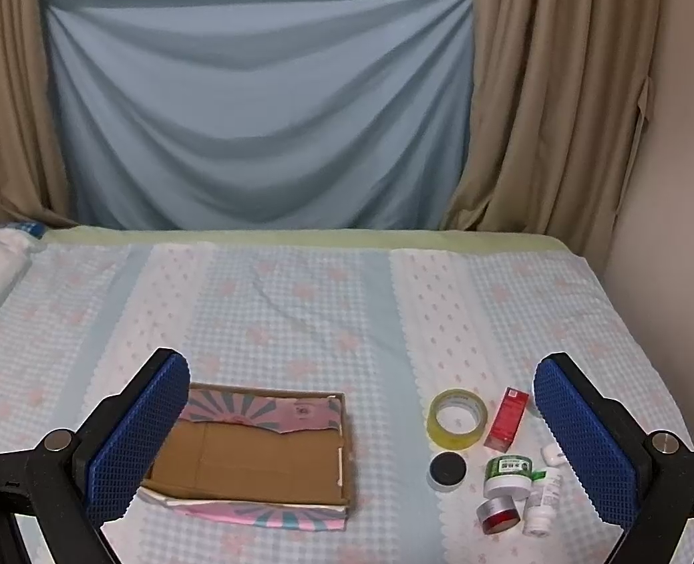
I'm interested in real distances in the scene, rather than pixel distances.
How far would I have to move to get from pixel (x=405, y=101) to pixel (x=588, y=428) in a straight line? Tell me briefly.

distance from pixel (x=405, y=101) to pixel (x=588, y=428) is roughly 106.0 cm

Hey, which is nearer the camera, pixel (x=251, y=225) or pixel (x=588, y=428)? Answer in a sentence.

The nearer to the camera, of pixel (x=251, y=225) and pixel (x=588, y=428), is pixel (x=588, y=428).

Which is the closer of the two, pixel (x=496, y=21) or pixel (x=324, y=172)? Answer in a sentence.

In the depth comparison of pixel (x=496, y=21) and pixel (x=324, y=172), the closer one is pixel (x=496, y=21).

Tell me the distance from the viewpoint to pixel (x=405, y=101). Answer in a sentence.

Relative to the camera, pixel (x=405, y=101) sits at a depth of 100.4 cm.

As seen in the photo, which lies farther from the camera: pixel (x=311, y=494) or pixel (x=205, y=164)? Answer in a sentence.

Of pixel (x=311, y=494) and pixel (x=205, y=164), the more distant from the viewpoint is pixel (x=205, y=164).

